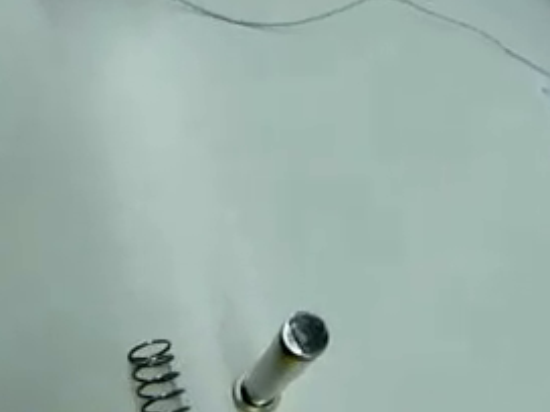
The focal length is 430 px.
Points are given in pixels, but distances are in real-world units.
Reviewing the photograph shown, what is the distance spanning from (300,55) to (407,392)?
0.225 metres

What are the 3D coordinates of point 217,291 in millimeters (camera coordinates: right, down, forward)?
(-22, 33, 160)

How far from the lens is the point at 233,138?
0.217 metres

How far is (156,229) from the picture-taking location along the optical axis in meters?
0.172

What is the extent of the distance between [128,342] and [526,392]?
0.177 metres

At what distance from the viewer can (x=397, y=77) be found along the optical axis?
0.297m

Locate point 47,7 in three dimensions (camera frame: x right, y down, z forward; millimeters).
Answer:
(-176, -167, 284)

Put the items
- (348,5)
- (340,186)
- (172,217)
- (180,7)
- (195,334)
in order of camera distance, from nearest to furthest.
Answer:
(195,334)
(172,217)
(340,186)
(180,7)
(348,5)

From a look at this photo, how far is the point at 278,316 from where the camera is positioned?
16.0 cm

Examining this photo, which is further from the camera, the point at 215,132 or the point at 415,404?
the point at 215,132

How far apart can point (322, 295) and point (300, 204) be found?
0.153 feet

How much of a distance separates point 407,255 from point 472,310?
41 millimetres

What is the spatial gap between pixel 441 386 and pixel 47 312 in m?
0.158

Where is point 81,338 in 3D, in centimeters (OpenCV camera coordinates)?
(-6.7, 4.8, 13.5)

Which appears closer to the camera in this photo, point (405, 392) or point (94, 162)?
point (405, 392)

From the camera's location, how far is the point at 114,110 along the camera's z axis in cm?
21.4

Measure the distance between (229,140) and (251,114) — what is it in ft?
0.089

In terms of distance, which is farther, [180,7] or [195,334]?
[180,7]

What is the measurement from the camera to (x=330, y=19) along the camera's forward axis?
0.339 m

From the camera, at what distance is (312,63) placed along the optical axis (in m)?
0.283

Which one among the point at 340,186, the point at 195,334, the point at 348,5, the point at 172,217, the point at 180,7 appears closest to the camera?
the point at 195,334

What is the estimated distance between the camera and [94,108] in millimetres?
213

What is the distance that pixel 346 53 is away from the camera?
304 millimetres
